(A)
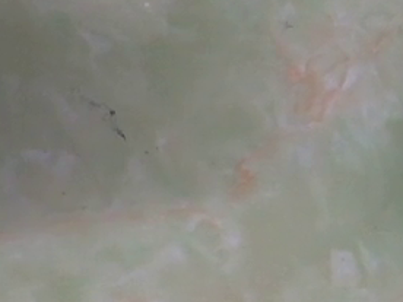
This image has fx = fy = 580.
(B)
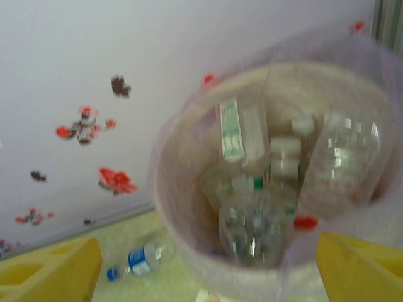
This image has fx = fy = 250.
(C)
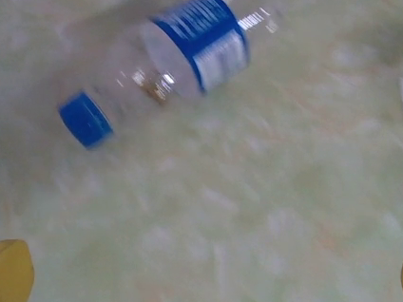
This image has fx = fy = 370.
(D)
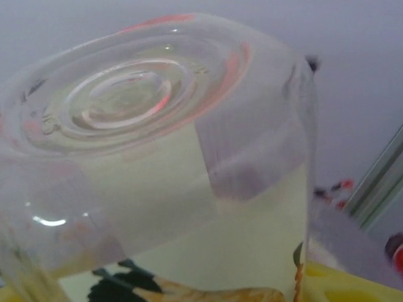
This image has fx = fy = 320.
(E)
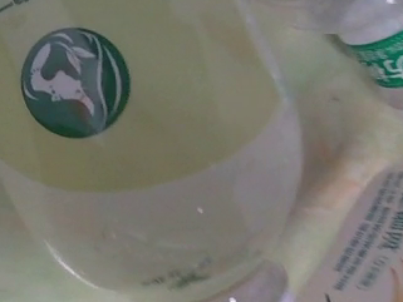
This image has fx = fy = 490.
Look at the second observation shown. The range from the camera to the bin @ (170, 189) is 30.9cm.
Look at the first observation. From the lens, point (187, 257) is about 19.9cm away.
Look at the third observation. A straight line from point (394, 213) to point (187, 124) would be 15.5cm long.
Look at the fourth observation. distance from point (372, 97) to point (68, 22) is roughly 33.3cm
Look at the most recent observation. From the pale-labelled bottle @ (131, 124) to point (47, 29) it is 1.9cm.
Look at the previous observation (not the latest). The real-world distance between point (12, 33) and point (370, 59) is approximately 35.5cm.
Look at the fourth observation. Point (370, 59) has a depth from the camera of 34.1cm.
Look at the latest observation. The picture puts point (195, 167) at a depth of 8.2cm.
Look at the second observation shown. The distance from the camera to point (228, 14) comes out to 34.8cm.
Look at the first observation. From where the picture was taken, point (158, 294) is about 19.1cm away.
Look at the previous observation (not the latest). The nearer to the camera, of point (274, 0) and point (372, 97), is point (274, 0).
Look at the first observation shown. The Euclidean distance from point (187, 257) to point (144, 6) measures 8.9cm.
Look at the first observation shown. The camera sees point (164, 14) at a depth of 20.6cm.
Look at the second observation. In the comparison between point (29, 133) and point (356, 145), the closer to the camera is point (356, 145).
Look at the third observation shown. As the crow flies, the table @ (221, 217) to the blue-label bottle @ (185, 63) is 9.9cm.
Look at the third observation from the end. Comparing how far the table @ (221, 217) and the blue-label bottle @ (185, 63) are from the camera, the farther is the table.
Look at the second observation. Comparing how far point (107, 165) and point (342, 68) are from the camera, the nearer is point (342, 68).
